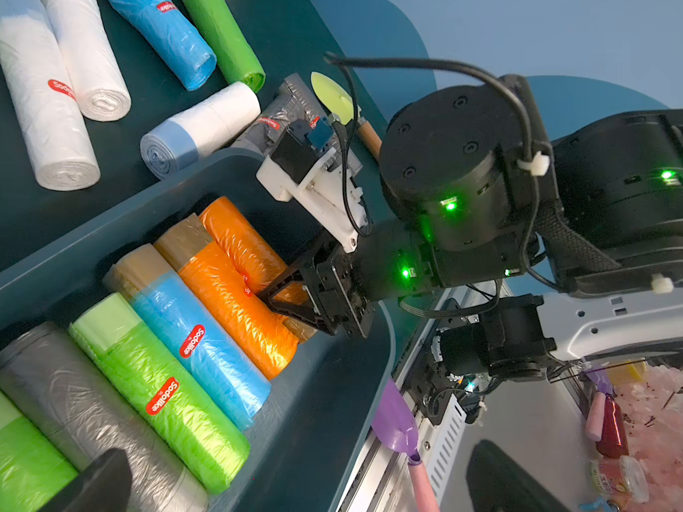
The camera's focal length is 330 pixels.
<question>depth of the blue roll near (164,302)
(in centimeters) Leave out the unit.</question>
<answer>24.3</answer>
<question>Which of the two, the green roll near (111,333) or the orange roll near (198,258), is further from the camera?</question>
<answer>orange roll</answer>
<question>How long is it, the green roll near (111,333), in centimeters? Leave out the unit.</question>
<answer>14.3</answer>
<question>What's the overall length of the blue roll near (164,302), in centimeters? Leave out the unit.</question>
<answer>14.5</answer>
